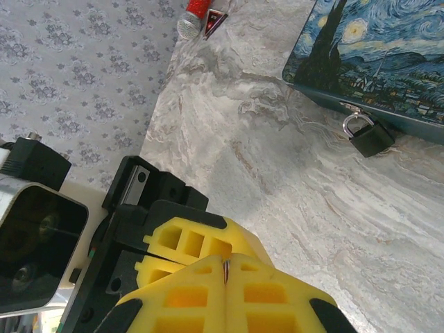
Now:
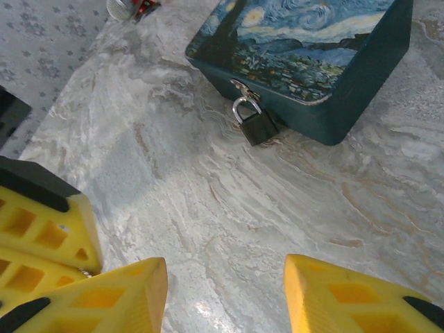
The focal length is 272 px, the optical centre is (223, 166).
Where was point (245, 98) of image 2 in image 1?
[356, 115]
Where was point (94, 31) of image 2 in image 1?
[166, 52]
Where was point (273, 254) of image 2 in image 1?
[412, 267]
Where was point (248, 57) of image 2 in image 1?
[358, 79]
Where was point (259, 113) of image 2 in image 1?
[372, 125]
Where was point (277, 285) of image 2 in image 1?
[424, 299]
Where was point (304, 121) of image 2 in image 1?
[433, 134]
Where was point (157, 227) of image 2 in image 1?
[279, 241]
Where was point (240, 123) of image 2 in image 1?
[351, 137]
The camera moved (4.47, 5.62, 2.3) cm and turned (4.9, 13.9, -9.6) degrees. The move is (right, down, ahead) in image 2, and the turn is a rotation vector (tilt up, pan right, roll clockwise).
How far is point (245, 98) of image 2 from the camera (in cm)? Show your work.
Match in image 1: (356, 115)
Lens distortion: small
Corrected for the turn = (356, 115) rotated by (-4.9, -13.9, 9.6) degrees = (285, 157)
Shift in y = 157 - 98 = 59 px
Pixels from centre = 157 - 166 = -9 px
Depth = (focal length · move down - pixels from centre · move ahead) / shift = (272 · 5.62 - (-9) · 2.3) / 59 = (1528.64 - (-20.7)) / 59 = 1549.34 / 59 = 26.3 cm
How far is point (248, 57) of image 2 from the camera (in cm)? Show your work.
Match in image 1: (358, 79)
Lens distortion: small
Corrected for the turn = (358, 79) rotated by (-4.9, -13.9, 9.6) degrees = (291, 126)
Shift in y = 126 - 57 = 69 px
Pixels from centre = 126 - 166 = -40 px
Depth = (focal length · move down - pixels from centre · move ahead) / shift = (272 · 5.62 - (-40) · 2.3) / 69 = (1528.64 - (-92)) / 69 = 1620.64 / 69 = 23.5 cm
